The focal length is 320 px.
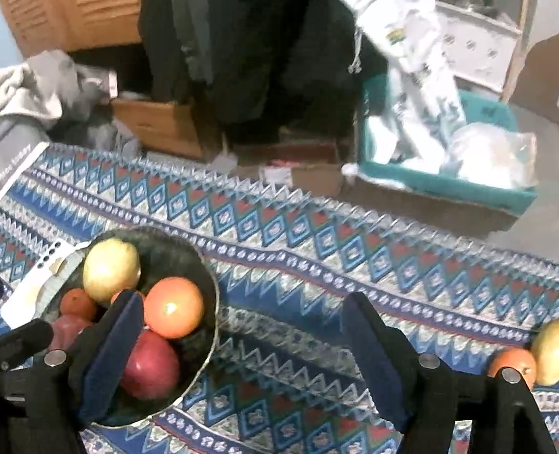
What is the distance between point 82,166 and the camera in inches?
18.23

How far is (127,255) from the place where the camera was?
1.079 ft

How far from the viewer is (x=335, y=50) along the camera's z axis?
50.7 centimetres

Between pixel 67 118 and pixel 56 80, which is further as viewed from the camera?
pixel 67 118

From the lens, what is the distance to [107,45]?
0.669 m

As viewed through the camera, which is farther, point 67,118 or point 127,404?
point 67,118

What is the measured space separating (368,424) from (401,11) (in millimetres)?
583

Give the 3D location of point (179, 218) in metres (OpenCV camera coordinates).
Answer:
(-0.135, -0.012, 0.413)

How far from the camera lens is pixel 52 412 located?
48mm

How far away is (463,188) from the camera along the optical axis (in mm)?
456

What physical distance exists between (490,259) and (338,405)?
0.827ft

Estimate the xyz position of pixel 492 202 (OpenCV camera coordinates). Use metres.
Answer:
(0.377, -0.038, 0.461)

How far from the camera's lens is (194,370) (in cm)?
26.0

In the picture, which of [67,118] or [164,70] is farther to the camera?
[67,118]

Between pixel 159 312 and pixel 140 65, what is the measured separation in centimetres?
96.8

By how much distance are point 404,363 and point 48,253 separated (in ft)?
1.597

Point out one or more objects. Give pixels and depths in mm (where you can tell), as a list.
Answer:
- yellow fruit [554,352]
- bowl [211,288]: 302 mm

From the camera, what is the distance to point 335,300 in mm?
332
